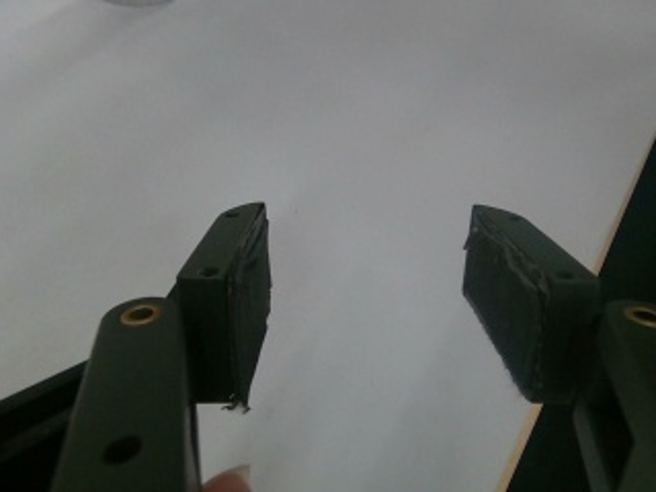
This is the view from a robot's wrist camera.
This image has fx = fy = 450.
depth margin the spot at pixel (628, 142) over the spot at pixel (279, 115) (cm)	3.3
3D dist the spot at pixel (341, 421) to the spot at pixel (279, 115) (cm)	14.2
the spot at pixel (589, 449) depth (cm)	7.0
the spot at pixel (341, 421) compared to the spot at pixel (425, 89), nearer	spot at pixel (341, 421)
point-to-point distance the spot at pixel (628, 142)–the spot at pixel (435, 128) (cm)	11.9
